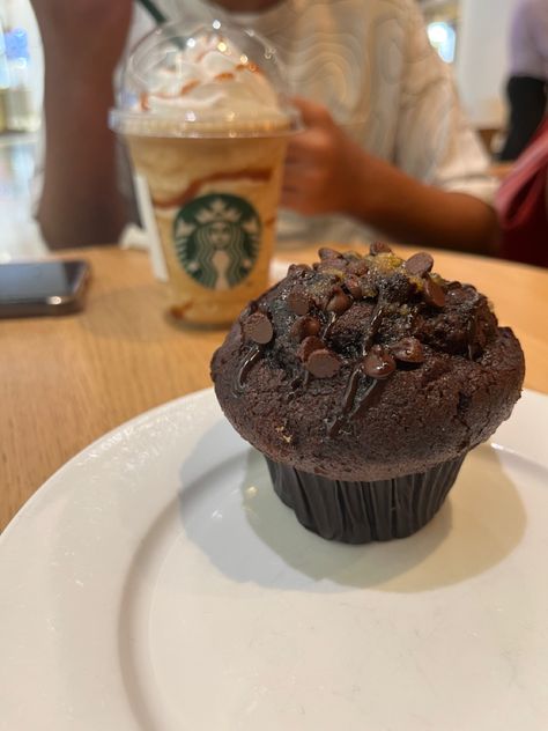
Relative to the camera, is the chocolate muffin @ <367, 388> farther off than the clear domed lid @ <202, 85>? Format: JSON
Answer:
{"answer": false}
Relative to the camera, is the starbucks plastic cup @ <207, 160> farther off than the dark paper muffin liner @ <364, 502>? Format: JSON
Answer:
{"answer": true}
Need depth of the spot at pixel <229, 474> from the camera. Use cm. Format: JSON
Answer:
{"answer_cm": 37.9}
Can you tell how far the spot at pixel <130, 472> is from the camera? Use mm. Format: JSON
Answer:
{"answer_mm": 363}
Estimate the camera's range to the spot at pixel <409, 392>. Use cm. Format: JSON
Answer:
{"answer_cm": 32.8}
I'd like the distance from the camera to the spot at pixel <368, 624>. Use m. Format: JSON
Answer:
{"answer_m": 0.317}
